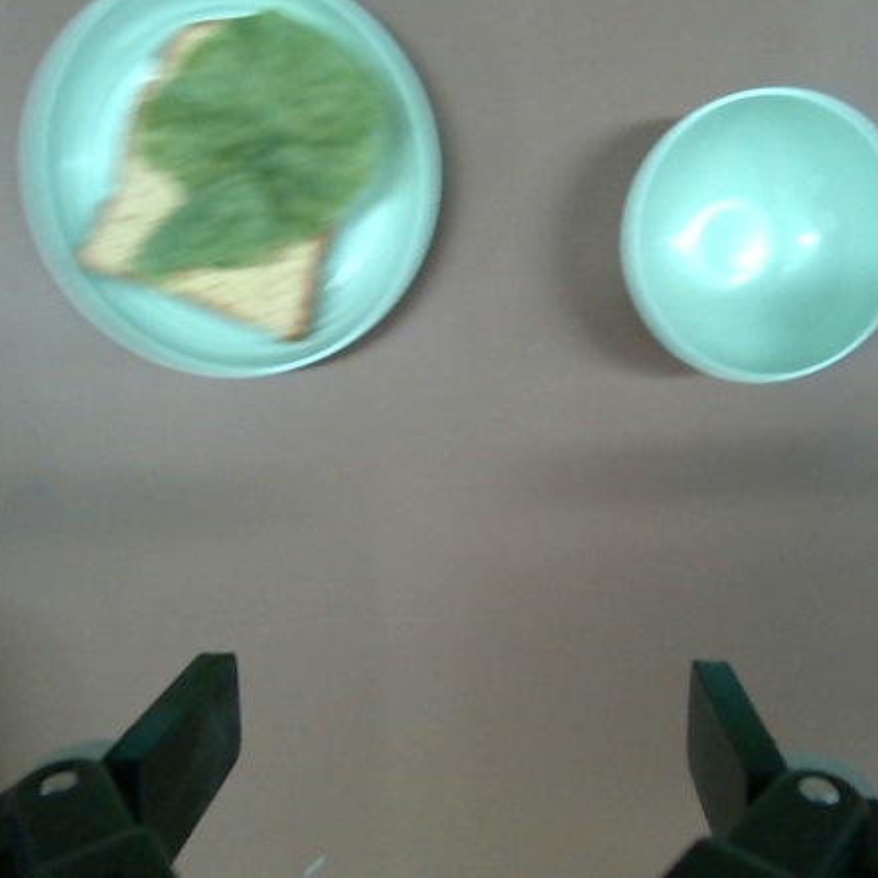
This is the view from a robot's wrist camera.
How far would the fingers have to move in a straight line to touch the plate located at 97,68? Roughly is fine.
=> 15 inches.
